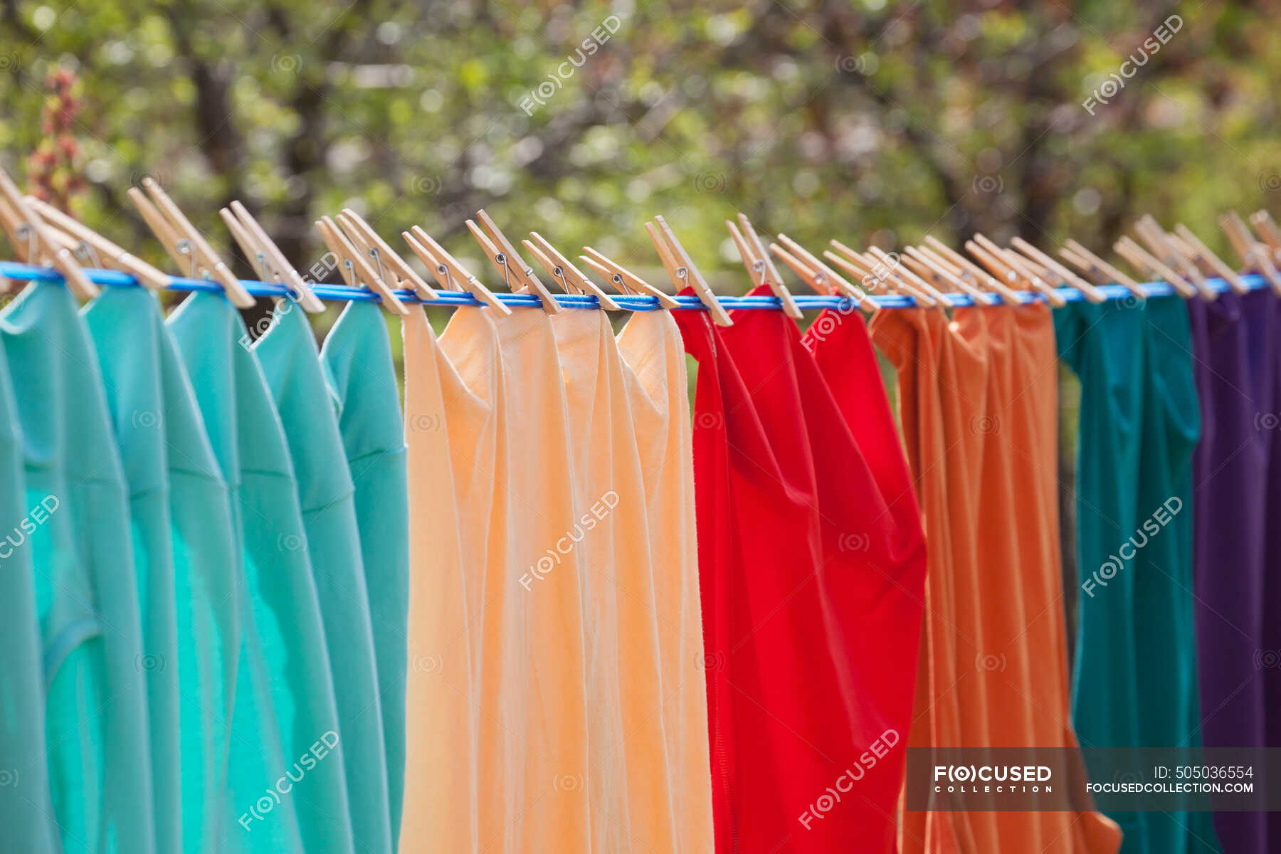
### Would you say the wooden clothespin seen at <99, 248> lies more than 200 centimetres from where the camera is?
no

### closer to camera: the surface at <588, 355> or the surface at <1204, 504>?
the surface at <588, 355>

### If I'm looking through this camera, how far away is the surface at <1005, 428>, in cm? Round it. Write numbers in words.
one hundred twenty-eight centimetres

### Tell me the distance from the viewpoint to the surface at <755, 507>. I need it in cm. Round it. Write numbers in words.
one hundred seventeen centimetres

